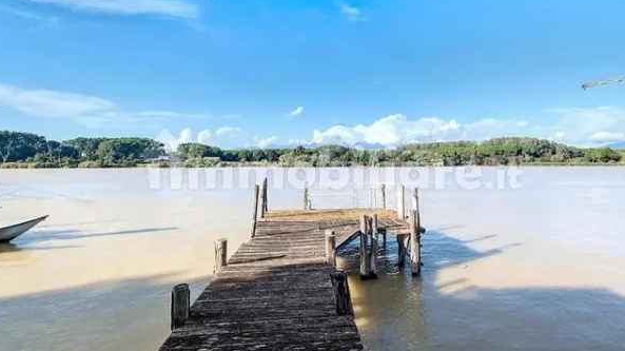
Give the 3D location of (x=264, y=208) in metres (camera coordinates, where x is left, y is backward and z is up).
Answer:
(1.81, -16.71, -1.24)

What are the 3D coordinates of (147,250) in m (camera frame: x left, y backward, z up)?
(6.34, -17.27, -2.88)

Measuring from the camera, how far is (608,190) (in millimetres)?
43101

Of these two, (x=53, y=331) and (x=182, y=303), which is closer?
(x=182, y=303)

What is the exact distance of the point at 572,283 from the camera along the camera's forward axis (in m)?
12.1

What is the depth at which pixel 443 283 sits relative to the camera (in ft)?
39.8

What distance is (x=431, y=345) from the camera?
8.18 meters

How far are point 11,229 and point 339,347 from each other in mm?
17507

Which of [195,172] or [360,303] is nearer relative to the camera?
[360,303]

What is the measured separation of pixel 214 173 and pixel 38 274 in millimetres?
66262

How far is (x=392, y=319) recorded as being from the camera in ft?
31.0

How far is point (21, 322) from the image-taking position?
976cm

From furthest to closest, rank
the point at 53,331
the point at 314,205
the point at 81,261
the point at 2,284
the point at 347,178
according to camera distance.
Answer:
the point at 347,178
the point at 314,205
the point at 81,261
the point at 2,284
the point at 53,331

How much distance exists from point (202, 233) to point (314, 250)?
11.6 meters

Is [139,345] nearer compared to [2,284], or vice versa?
[139,345]

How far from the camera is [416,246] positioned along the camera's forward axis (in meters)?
12.6

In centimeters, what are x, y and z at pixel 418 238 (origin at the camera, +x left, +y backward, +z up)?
(-318, -1302, -189)

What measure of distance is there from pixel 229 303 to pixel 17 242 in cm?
1649

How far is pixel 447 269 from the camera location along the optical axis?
1368 cm

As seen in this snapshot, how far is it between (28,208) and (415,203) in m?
28.6

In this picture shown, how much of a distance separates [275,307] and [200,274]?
7644mm

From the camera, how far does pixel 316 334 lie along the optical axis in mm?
5348

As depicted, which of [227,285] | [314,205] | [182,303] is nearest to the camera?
[182,303]
